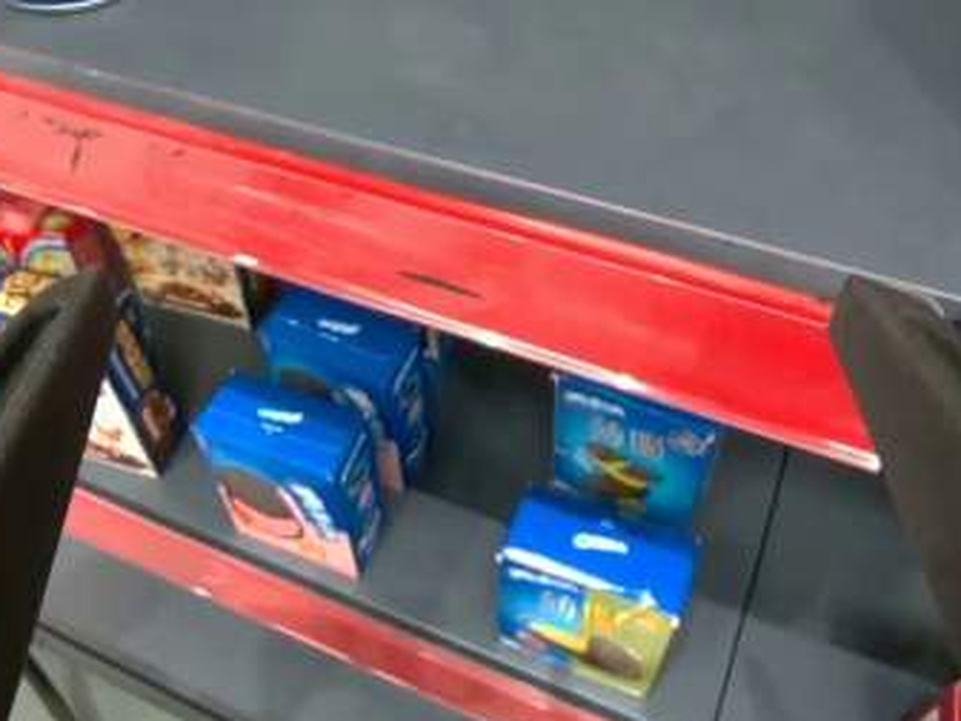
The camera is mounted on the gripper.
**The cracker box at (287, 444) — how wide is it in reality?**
The cracker box at (287, 444) is approximately 12.2 centimetres in width.

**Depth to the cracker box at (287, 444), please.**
The cracker box at (287, 444) lies at roughly 53.7 centimetres from the camera.

